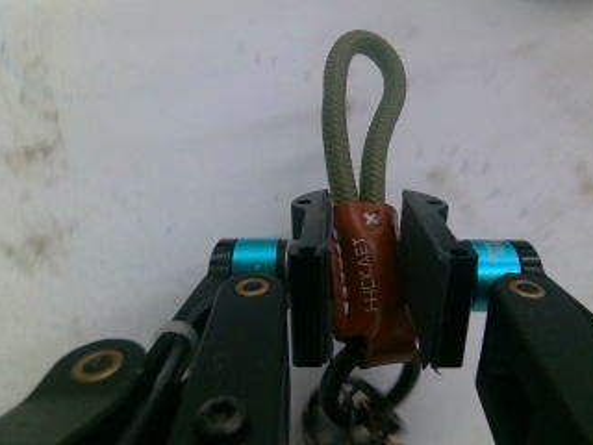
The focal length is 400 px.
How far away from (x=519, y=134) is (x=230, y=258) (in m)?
0.16

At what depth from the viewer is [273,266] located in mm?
84

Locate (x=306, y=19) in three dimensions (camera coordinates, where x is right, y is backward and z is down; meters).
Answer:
(0.006, -0.211, -0.106)

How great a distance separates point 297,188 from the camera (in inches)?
5.94

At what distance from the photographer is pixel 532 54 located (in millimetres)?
223

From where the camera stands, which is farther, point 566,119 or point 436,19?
point 436,19

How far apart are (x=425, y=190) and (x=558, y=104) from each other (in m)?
0.11

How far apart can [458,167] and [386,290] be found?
97mm

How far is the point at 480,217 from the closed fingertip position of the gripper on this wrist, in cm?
6.9

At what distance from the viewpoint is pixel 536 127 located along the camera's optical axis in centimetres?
18.9

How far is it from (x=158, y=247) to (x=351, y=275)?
0.07m

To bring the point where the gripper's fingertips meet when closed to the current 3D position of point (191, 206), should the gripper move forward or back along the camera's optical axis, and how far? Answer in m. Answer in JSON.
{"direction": "forward", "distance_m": 0.029}

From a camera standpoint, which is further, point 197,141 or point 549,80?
point 549,80

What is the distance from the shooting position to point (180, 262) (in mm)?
130

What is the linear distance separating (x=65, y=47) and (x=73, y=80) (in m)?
0.02

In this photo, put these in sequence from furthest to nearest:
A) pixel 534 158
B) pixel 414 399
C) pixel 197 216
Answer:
1. pixel 534 158
2. pixel 197 216
3. pixel 414 399

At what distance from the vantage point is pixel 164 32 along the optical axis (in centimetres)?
19.0

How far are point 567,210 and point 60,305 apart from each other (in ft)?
0.62

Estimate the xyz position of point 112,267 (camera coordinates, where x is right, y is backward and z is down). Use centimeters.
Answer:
(-5.6, -12.7, 1.4)

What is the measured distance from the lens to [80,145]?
150mm

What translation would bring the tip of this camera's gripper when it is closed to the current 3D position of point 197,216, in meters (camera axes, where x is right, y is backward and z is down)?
(-0.052, -0.028, -0.010)

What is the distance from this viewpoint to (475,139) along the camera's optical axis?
0.18 meters

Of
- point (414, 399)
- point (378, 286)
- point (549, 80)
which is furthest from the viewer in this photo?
point (549, 80)

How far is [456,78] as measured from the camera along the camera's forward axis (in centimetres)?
20.1

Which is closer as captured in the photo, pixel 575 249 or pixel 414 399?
pixel 414 399

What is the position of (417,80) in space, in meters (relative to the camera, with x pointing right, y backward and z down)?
(0.060, -0.195, -0.070)

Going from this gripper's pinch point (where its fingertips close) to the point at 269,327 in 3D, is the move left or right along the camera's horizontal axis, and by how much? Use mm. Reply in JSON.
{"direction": "left", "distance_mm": 23}
